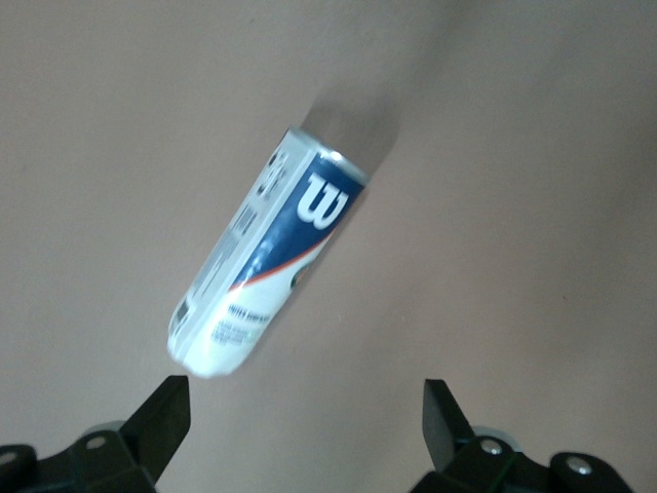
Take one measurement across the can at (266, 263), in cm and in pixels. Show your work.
Actual size ≈ 7.0 cm
Edge pixels: (222, 233), (297, 284)
Size in pixels = sqrt((297 - 222)^2 + (284 - 233)^2) = 91 px
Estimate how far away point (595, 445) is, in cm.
40.0
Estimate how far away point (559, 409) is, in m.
0.392
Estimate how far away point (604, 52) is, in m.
0.313
